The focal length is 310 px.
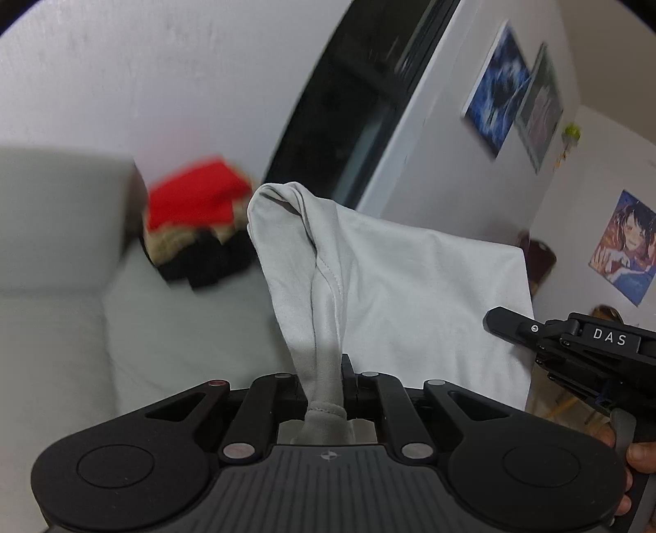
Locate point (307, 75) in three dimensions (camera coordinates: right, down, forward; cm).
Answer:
(-6.3, -55.4, 65.0)

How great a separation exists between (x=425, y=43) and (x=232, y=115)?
0.745 metres

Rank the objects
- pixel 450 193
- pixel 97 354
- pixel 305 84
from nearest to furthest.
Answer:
pixel 97 354 → pixel 305 84 → pixel 450 193

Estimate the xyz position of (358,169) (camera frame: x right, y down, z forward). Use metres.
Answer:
(0.098, -0.430, 1.040)

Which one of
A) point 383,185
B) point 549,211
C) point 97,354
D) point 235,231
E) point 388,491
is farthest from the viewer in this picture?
point 549,211

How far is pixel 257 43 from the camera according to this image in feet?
1.733

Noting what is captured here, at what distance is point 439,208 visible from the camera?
1284 millimetres

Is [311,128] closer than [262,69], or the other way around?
[262,69]

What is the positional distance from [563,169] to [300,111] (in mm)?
2477

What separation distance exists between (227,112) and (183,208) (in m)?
0.318

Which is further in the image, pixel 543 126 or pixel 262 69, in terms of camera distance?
pixel 543 126

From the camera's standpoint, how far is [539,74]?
1.103 meters

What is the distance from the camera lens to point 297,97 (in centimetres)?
67.6

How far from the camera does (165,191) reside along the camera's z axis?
1.502 feet

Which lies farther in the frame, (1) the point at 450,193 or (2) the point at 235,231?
(1) the point at 450,193

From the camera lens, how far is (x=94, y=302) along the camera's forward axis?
1.300 ft

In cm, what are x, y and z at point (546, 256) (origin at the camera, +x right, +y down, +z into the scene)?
(184.0, -27.3, 212.3)

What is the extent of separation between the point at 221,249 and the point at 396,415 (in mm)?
495

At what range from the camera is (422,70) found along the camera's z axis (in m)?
0.831

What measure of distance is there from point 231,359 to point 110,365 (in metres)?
0.172

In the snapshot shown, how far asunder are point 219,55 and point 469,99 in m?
0.970

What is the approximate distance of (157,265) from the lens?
44.0 cm

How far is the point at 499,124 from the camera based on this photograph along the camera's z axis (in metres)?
1.165
